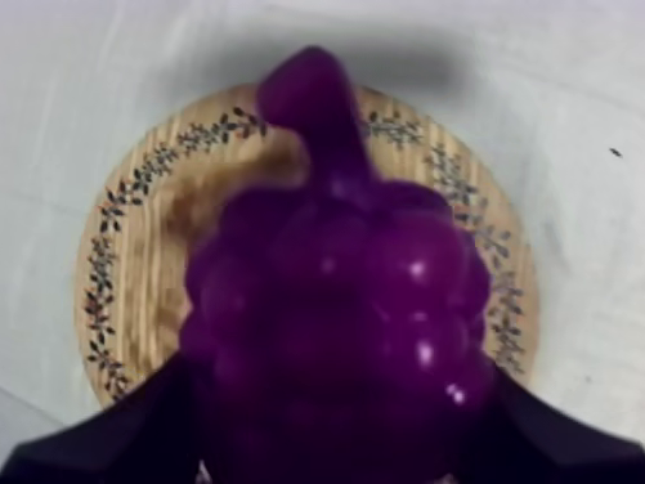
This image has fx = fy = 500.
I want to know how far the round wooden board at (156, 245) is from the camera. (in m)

It's about 0.317 metres away.

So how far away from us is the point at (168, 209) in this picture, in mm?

I'd estimate 312 millimetres.

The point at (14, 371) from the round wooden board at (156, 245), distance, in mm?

Roughly 183 millimetres.

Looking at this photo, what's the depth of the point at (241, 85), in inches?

I'd say 11.6 inches.

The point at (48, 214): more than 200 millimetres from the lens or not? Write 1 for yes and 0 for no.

1

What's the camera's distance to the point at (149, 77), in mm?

I'd say 308 millimetres.

